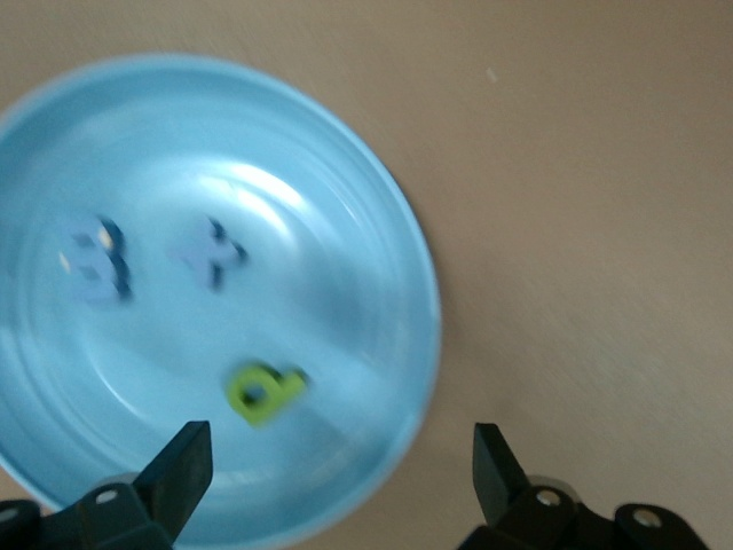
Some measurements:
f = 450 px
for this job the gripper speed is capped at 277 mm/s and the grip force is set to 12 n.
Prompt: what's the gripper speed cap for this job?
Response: 277 mm/s

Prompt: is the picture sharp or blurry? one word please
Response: blurry

Prompt: Camera-to-spot at (590,383) range?
Response: 0.199 m.

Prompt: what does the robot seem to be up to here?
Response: picking up or placing small toy pieces

Prompt: Let me know the depth of the blue plate at pixel (389,229).
Response: 0.174 m.

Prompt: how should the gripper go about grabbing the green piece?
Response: close the fingers gently around its sides and lift straight up.

